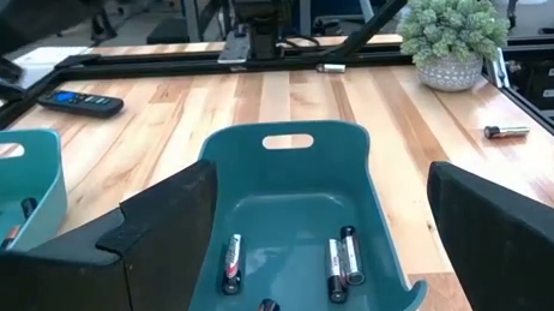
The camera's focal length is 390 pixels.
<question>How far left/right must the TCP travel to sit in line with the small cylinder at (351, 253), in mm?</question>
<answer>38 millimetres right</answer>
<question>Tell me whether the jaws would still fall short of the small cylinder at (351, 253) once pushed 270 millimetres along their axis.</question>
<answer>no</answer>
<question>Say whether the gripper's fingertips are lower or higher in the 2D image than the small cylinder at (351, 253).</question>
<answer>higher</answer>
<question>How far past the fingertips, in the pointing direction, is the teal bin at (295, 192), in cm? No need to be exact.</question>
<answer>24 centimetres</answer>
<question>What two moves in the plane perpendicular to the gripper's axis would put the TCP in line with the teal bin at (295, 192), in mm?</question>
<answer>6 millimetres left and 150 millimetres down</answer>
